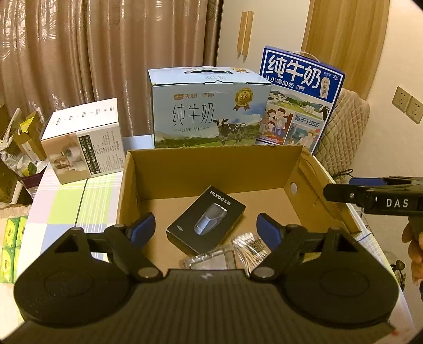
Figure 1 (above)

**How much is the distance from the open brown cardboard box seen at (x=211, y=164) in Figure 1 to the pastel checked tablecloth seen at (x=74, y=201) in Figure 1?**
about 331 mm

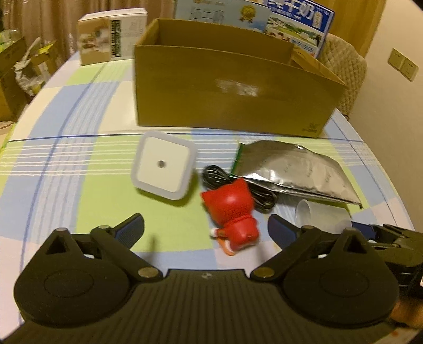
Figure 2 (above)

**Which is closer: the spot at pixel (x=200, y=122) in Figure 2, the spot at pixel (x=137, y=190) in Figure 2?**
the spot at pixel (x=137, y=190) in Figure 2

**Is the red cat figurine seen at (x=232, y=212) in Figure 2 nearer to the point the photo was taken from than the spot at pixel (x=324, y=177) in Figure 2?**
yes

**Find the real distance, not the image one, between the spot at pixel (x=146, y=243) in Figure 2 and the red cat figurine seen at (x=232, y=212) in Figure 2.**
about 99 mm

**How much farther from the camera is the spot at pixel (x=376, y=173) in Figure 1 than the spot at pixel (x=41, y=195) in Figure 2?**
546 mm

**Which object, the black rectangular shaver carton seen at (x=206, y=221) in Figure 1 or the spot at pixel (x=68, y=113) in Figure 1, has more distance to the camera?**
the spot at pixel (x=68, y=113) in Figure 1

